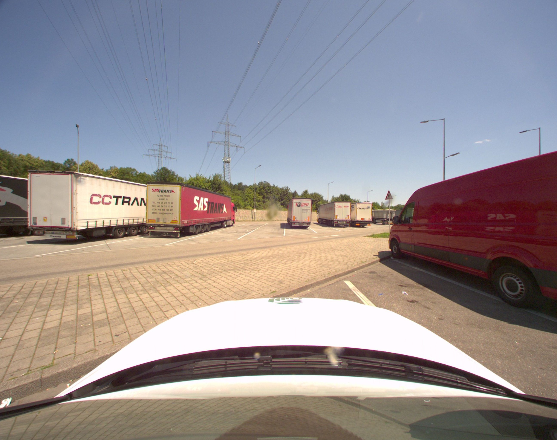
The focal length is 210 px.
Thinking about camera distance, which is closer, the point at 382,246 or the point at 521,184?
the point at 521,184

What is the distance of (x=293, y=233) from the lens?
2074 centimetres

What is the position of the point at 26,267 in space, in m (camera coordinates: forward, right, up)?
(6.69, -8.21, -1.53)

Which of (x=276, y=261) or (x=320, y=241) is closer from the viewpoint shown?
(x=276, y=261)

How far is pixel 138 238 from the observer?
15.1 m

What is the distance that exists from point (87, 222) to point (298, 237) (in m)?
13.6

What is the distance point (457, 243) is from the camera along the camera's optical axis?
483 cm

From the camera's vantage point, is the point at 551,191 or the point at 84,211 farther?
the point at 84,211

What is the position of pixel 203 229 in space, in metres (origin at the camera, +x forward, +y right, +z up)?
(19.56, -7.45, -1.01)

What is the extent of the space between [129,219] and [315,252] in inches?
572

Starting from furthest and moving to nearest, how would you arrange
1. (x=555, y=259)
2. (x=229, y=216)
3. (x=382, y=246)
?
(x=229, y=216), (x=382, y=246), (x=555, y=259)

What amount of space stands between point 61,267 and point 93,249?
497 centimetres

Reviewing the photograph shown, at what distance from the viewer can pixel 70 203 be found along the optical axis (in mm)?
11133

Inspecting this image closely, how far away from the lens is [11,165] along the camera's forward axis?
73.1 m

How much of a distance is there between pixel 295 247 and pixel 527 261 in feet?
23.8

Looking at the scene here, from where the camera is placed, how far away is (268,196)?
56.5 metres

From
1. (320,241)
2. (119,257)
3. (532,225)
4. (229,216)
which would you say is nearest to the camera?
(532,225)

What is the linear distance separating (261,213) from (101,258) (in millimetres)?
42693

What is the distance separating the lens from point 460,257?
4.75 metres

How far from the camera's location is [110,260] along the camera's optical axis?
7.52 metres

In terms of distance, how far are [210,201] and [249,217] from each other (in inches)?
1073

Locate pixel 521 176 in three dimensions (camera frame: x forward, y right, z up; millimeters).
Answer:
(3537, 4050, 707)

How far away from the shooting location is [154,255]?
848 centimetres
